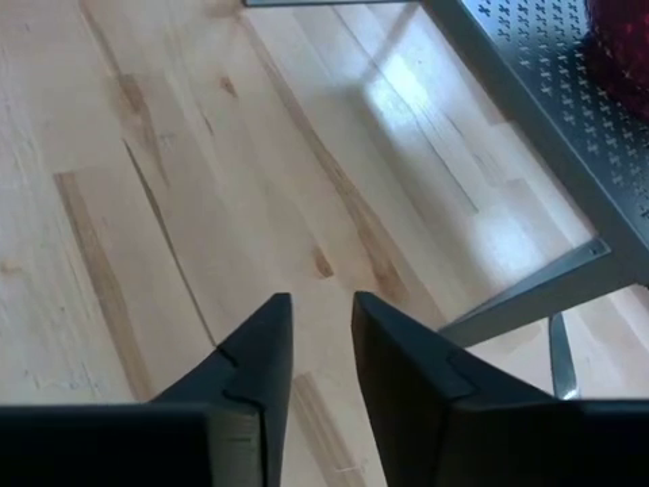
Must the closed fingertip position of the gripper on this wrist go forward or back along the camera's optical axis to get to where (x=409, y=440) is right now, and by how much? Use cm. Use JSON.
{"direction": "back", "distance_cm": 3.7}

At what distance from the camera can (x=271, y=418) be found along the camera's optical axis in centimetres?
6.6

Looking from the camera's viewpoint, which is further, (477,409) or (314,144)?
(314,144)

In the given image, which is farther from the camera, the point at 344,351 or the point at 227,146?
the point at 227,146

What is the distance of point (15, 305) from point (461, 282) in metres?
0.267

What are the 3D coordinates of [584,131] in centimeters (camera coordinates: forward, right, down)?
(19.4, 10.9, -4.7)

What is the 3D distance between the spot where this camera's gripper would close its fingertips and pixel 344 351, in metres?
0.152

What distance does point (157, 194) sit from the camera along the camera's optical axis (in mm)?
251

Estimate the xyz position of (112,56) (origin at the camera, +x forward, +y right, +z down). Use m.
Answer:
(0.280, -0.140, -0.124)

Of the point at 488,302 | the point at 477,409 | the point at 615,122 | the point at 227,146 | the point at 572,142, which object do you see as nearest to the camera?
the point at 477,409

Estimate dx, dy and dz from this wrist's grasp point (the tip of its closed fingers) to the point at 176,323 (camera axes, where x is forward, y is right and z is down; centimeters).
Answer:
(11.3, -7.9, 2.4)

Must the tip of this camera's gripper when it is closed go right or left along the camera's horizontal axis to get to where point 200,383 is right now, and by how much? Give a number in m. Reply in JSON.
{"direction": "left", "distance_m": 0.020}

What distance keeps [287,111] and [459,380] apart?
0.931 feet

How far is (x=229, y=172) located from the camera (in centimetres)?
27.7

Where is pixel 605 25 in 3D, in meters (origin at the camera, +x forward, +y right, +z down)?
(0.194, 0.118, -0.092)

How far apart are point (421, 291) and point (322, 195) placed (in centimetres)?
9.1

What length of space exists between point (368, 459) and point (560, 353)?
169 millimetres

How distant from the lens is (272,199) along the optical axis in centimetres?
28.1

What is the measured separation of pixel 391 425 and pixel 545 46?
210 mm

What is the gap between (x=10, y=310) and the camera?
7.66 inches

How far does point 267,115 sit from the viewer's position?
0.311 metres

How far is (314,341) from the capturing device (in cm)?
25.0

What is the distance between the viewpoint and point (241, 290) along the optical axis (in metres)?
0.246

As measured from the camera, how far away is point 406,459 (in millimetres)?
75

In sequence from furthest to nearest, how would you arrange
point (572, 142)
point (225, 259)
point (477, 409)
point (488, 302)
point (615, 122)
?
point (488, 302) → point (225, 259) → point (615, 122) → point (572, 142) → point (477, 409)

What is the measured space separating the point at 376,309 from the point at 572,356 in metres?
0.288

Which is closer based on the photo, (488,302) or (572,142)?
(572,142)
